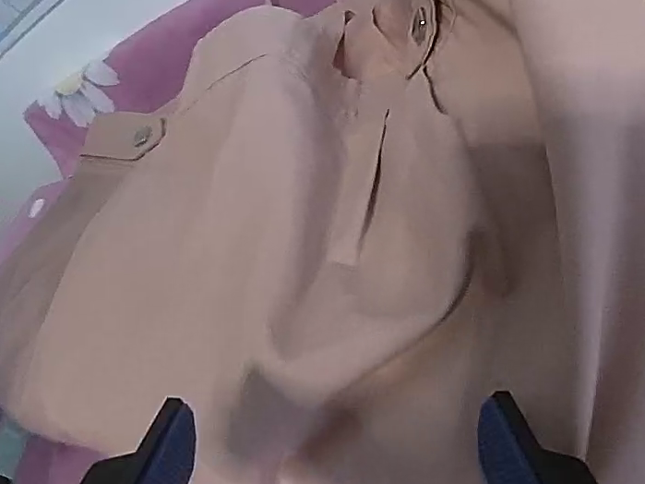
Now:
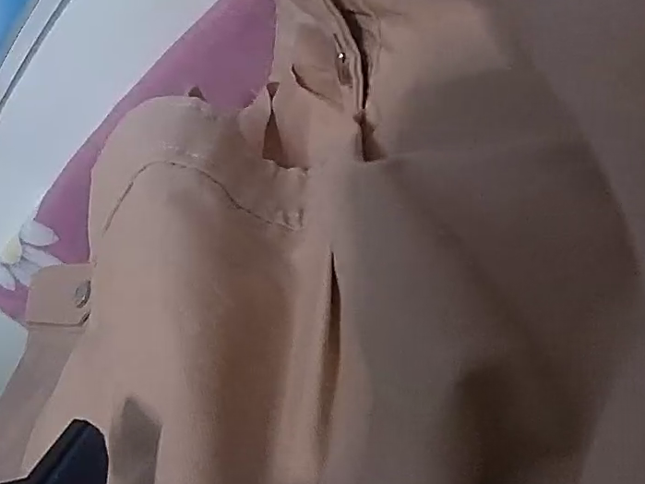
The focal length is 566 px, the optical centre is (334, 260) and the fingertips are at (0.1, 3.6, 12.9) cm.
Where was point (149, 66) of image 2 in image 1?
out of view
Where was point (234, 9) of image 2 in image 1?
out of view
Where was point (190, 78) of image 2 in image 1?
out of view
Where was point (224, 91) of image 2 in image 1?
[305, 5]
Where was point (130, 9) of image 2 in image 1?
out of view
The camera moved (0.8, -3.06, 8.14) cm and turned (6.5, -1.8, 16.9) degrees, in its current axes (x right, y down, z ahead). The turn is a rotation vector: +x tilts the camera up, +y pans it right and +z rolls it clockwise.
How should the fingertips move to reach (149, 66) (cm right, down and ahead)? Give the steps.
Same point in image 1: out of view, so can't triangulate
Estimated depth ≈ 31.6 cm
Right of the camera ≈ -11.2 cm
Down from the camera ≈ -11.7 cm
From the fingertips = (right, down, depth) - fingertips = (-11.2, -11.7, 31.6) - (0.1, 3.6, 12.9) = (-11.3, -15.3, 18.7) cm
Would closing now pinch that exact spot? no
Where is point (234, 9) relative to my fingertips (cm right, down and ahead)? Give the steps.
Same point in image 1: out of view, so can't triangulate
Estimated depth ≈ 27.1 cm
Right of the camera ≈ -5.2 cm
Down from the camera ≈ -13.1 cm
From the fingertips = (right, down, depth) - fingertips = (-5.2, -13.1, 27.1) - (0.1, 3.6, 12.9) = (-5.3, -16.7, 14.2) cm
Would closing now pinch that exact spot? no
